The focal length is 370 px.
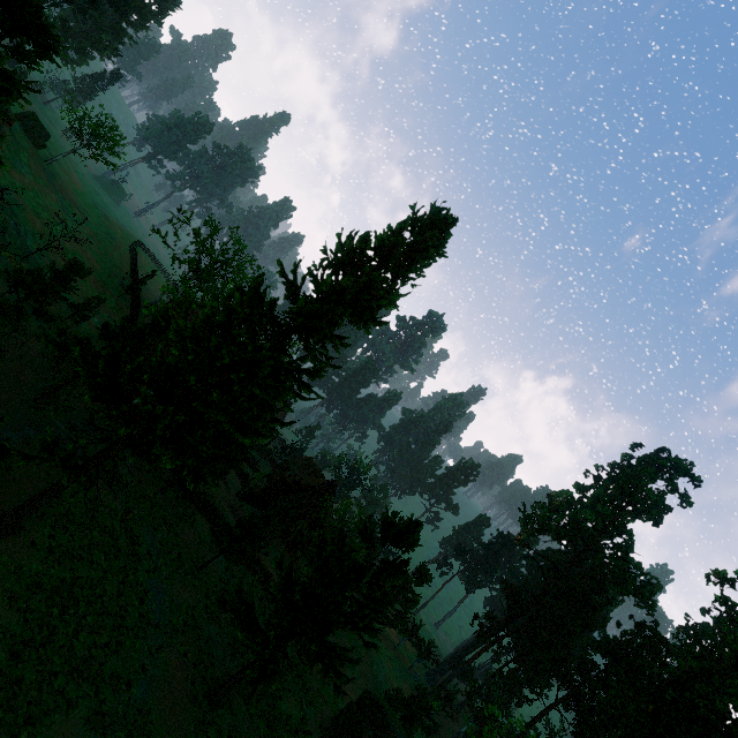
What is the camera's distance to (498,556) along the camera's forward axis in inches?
2876

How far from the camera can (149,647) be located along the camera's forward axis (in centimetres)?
1838

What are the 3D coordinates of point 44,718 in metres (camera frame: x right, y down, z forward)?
(-11.70, 12.62, 13.30)

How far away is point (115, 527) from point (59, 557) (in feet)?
11.9

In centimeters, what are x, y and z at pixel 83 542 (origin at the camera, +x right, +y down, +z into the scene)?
(-1461, 888, 1889)

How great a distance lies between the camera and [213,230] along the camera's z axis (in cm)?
4559

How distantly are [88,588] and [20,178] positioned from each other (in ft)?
138

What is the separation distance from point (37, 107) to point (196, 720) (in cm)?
9951

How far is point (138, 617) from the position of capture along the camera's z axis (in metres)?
19.0

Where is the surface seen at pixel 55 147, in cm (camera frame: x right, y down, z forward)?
(-5388, -3820, 6350)

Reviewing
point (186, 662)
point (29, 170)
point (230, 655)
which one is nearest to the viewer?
point (186, 662)

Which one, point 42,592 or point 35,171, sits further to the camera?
point 35,171

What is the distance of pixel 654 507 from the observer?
184ft

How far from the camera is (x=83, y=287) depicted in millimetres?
38531

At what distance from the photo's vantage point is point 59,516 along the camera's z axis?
1859 cm

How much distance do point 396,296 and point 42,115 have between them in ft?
304

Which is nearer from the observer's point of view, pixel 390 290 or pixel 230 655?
pixel 390 290

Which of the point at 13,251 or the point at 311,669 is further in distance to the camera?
the point at 13,251

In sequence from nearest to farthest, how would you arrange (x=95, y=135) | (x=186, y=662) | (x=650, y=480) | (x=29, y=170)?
(x=186, y=662), (x=29, y=170), (x=95, y=135), (x=650, y=480)

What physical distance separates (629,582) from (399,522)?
5025 centimetres

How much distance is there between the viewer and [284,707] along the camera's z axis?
78.7ft

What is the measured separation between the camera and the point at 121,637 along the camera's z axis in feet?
57.7

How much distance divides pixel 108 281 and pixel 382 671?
56188 mm
